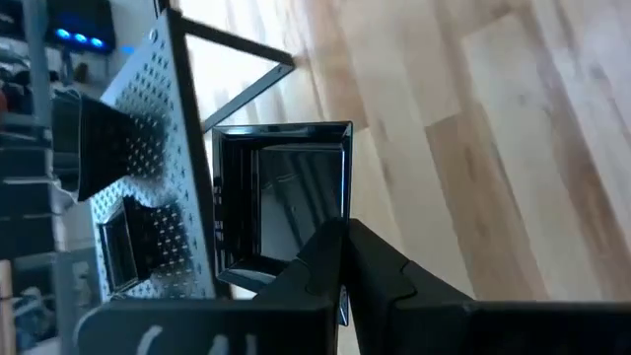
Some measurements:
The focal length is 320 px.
Q: How far apart are the surface at <510, 270> and the surface at <430, 164> in real space, point to point? Report lengths in mm. Digits only.
A: 89
Q: Can you tell how far the surface at <430, 164> is from the camera? Report lengths in mm. Digits only.
A: 241
Q: The surface at <123, 27> — depth? Report lengths in mm. Digits only.
A: 2674
Q: What depth does the camera see the surface at <37, 43> at? Report lengths in mm. Digits only.
A: 2587
Q: which is deeper the surface at <510, 270> or the surface at <207, 75>
A: surface at <207, 75>
Q: Distance from the surface at <37, 43> to the surface at <207, 75>? Report lengths in mm. Digits only.
A: 3192
Q: Now find how far the surface at <404, 177> is from the surface at <123, 27>. Report lengths in mm. Digits only.
A: 3237
Q: Could you estimate how far the surface at <465, 24> is from the camera? Report lengths in mm. Digits only.
A: 222
